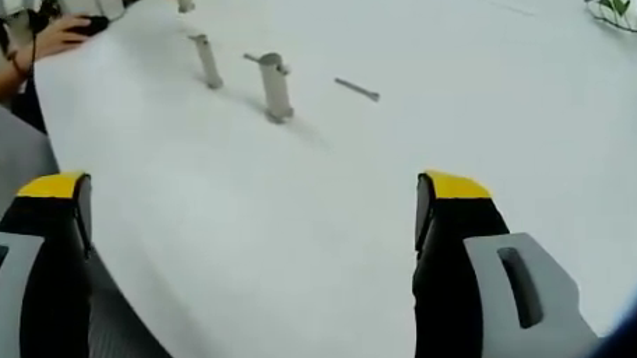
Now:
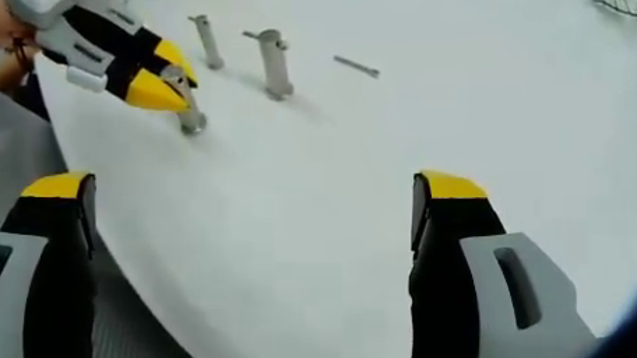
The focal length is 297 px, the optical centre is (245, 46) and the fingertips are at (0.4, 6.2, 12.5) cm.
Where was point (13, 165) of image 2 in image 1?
[10, 178]
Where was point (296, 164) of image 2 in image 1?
[296, 188]
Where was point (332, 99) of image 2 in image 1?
[333, 123]
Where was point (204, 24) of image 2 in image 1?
[204, 44]
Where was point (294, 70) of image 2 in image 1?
[294, 94]
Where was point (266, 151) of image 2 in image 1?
[265, 175]
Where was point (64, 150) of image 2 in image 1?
[60, 161]
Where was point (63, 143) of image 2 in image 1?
[58, 154]
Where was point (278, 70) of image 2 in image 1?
[279, 94]
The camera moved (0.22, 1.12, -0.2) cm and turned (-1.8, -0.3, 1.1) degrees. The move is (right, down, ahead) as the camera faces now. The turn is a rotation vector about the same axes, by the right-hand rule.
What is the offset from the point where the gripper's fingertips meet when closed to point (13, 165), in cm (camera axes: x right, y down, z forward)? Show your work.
In image 1: (10, 178)
Lens distortion: too large to triangulate
Depth ≈ 20.4 cm
Right of the camera ≈ -22.5 cm
Down from the camera ≈ 11.6 cm
From the fingertips = (right, down, depth) - fingertips = (-22.5, 11.6, 20.4) - (0.4, 6.2, 12.5) = (-22.9, 5.4, 7.9) cm
Between the fingers? no
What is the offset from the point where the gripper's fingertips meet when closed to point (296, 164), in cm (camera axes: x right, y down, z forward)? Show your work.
In image 1: (296, 188)
Lens distortion: too large to triangulate
Depth ≈ 21.0 cm
Right of the camera ≈ 3.9 cm
Down from the camera ≈ 8.9 cm
From the fingertips = (right, down, depth) - fingertips = (3.9, 8.9, 21.0) - (0.4, 6.2, 12.5) = (3.5, 2.7, 8.5) cm
Between the fingers? no
